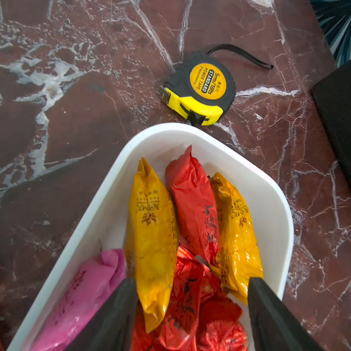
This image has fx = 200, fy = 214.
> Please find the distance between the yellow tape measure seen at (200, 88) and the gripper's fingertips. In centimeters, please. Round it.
18
